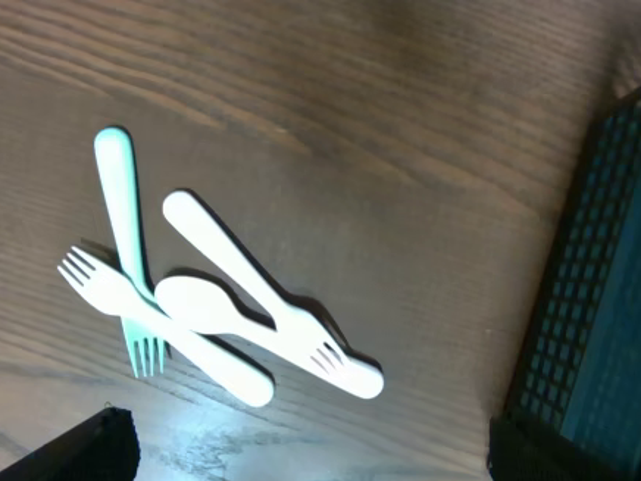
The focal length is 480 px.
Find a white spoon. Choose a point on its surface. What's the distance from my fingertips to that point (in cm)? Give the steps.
Where the fingertips would meet: pixel (303, 434), depth ≈ 9.5 cm
White spoon: pixel (194, 302), depth ≈ 30.7 cm
Forward = object depth − fingertip depth = 30.7 − 9.5 = 21.2 cm
Right of the fingertips ≈ -7.2 cm
Down from the fingertips ≈ -1.0 cm
Straight-line distance = √(forward² + right² + down²) = √(21.2² + (-7.2)² + (-1.0)²) = 22.4 cm
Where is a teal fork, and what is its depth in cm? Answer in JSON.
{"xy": [113, 140], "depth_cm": 30.4}
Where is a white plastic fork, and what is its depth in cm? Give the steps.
Location: (299, 328)
Opposite edges: (167, 197), (343, 372)
Apparent size = √((343 − 167)² + (372 − 197)²) = 248 px
Real size ≈ 16.1 cm
Depth = focal length × real size ÷ apparent size = 480 × 16.1 ÷ 248 = 31.2 cm
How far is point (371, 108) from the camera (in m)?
0.318
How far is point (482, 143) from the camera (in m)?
0.322
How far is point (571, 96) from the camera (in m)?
0.323
